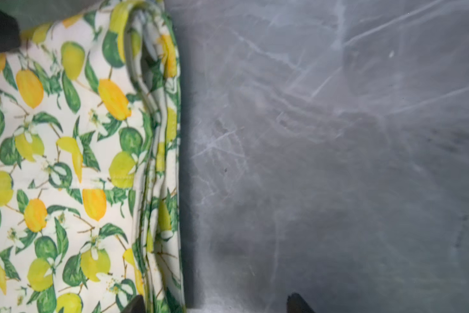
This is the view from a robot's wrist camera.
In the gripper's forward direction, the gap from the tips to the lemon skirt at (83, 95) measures 0.077 metres.
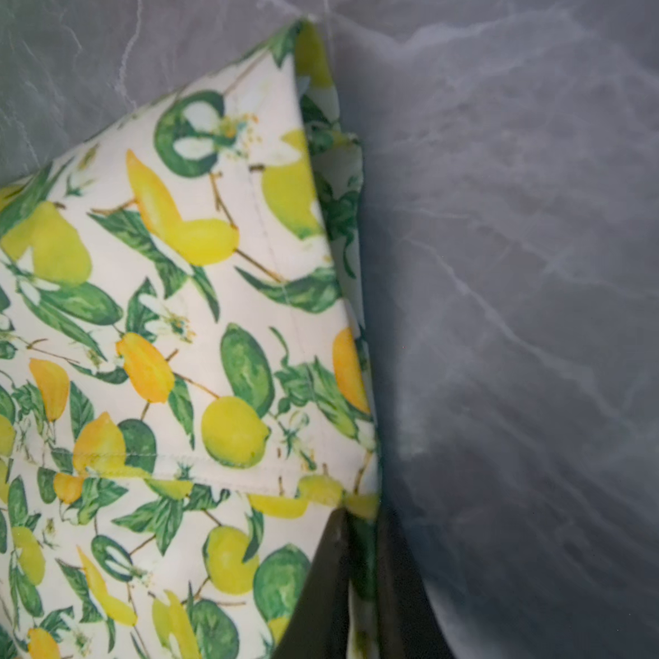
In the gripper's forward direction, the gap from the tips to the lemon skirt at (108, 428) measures 0.039 metres.
